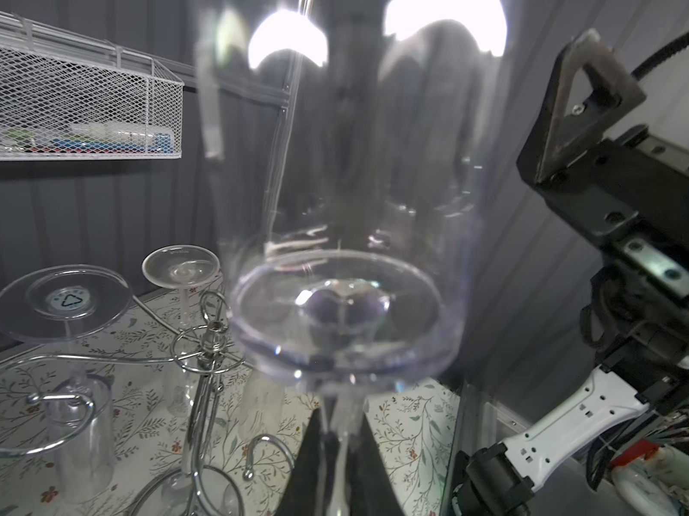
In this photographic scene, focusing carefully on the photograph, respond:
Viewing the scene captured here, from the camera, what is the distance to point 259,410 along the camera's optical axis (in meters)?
0.535

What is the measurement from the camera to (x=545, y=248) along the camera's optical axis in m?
0.621

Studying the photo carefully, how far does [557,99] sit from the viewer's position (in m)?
0.153

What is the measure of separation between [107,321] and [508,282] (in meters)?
0.719

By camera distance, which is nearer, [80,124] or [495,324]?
[80,124]

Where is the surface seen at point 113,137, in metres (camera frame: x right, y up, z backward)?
(-0.333, 0.163, -0.406)

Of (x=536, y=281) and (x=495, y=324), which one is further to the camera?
(x=495, y=324)

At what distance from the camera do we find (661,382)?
383mm

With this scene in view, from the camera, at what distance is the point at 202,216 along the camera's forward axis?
0.738 meters

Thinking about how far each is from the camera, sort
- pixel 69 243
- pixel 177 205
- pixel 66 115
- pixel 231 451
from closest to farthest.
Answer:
pixel 66 115
pixel 231 451
pixel 69 243
pixel 177 205

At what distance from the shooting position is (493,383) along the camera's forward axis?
0.758 meters

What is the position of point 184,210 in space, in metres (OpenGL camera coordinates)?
(-0.382, 0.105, -0.680)

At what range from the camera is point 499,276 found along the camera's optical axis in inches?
26.61

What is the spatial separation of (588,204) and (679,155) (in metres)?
0.049

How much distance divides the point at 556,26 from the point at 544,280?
0.449 metres

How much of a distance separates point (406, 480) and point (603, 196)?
535 mm

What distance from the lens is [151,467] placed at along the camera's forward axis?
0.413 meters
